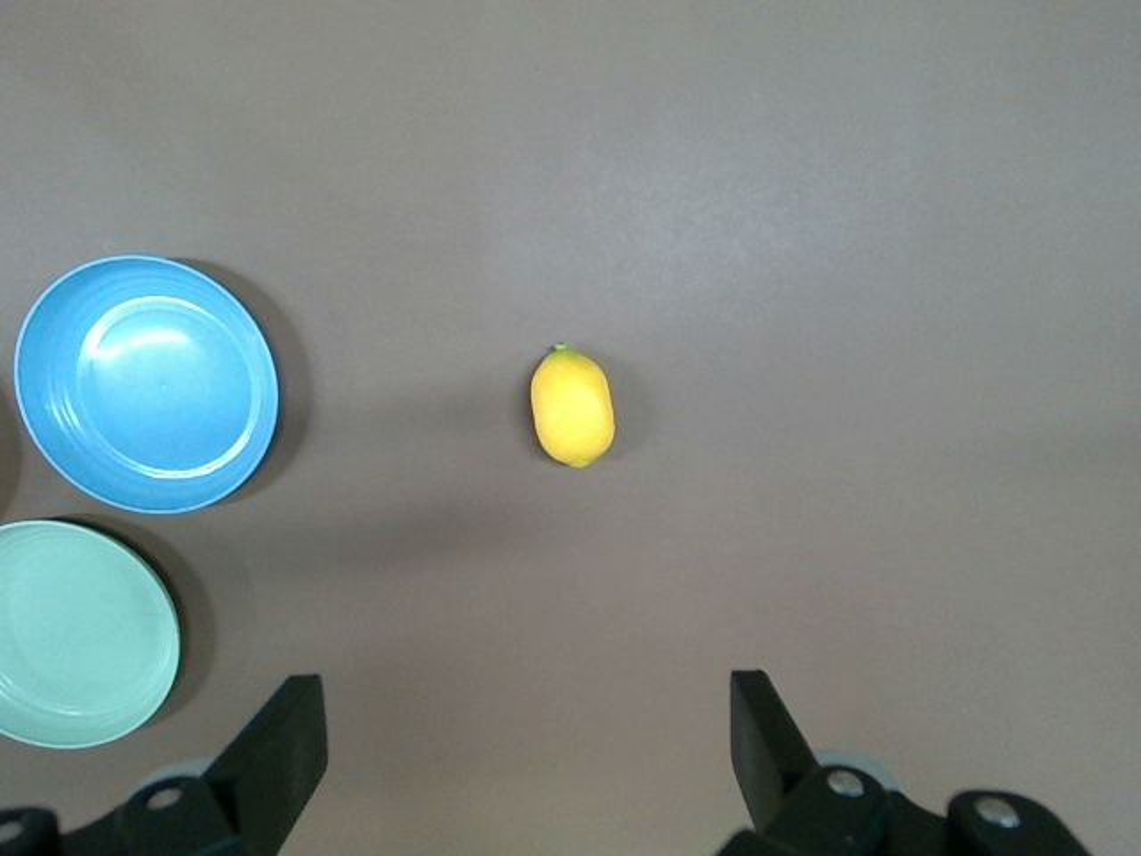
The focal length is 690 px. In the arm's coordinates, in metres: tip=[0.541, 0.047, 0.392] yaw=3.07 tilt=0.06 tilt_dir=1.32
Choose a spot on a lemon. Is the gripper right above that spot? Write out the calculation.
Lemon: pixel (573, 409)
Where the gripper would land: (559, 432)
Error right in the picture ≈ 0.010 m
Error up in the picture ≈ 0.019 m
Picture right, in the arm's axes = (cos(yaw), sin(yaw)) = (cos(3.07), sin(3.07)) = (-0.997, 0.072)
Picture up, in the arm's axes = (-sin(yaw), cos(yaw)) = (-0.072, -0.997)
Move = error right × picture right + error up × picture up = 0.010 × (-0.997, 0.072) + 0.019 × (-0.072, -0.997) = (-0.011, -0.018) m
Goal = tip + move = (0.541, 0.047) + (-0.011, -0.018) = (0.530, 0.029) m
Distance to move = √((-0.011)² + (-0.018)²) = 0.021 m
Lined up (within 0.02 m)? 0.021 ≥ 0.02, so no
